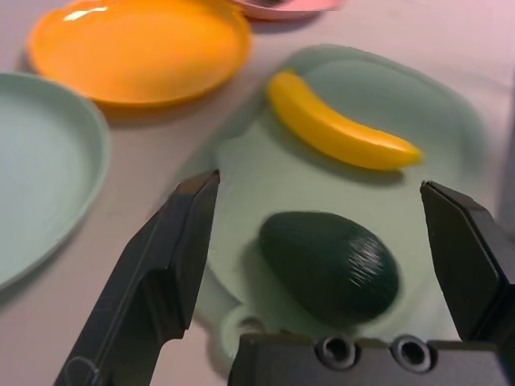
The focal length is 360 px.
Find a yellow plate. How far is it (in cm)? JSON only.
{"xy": [137, 41], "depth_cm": 36.8}
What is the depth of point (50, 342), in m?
0.201
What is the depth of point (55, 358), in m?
0.197
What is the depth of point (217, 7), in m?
0.406
